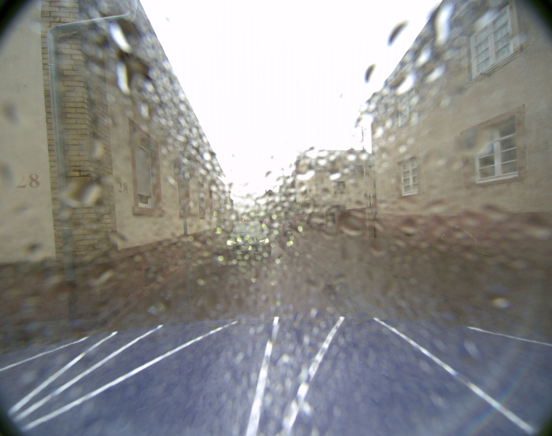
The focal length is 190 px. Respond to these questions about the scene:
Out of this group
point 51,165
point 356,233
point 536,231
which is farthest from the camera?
point 356,233

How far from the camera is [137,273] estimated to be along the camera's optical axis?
4121 millimetres

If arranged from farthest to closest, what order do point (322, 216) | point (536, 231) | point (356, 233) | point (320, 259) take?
point (322, 216)
point (356, 233)
point (320, 259)
point (536, 231)

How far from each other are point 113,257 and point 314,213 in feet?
60.9

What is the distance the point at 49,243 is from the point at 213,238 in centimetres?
1007

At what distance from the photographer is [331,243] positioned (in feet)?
35.1

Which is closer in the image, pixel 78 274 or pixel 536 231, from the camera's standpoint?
pixel 78 274

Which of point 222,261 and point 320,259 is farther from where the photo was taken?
point 222,261

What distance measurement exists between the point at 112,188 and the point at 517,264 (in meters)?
9.11

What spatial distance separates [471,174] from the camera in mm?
5655

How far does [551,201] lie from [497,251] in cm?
154

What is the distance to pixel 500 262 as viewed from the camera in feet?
16.5

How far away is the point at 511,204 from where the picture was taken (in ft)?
15.7

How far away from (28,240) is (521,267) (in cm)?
959

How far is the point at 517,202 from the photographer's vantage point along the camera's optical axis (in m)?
4.66

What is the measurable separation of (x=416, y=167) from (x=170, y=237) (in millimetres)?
9542

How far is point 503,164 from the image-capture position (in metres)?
5.17

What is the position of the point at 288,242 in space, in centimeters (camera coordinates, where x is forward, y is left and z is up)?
(1250, -75, -145)

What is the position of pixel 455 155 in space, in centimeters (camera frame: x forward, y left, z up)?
(603, -554, 202)

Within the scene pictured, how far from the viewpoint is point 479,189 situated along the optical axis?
5.42m

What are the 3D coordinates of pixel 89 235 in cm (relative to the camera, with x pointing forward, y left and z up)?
(292, 283, -23)

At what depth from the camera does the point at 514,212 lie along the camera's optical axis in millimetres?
4711

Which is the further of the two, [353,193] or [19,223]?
[353,193]
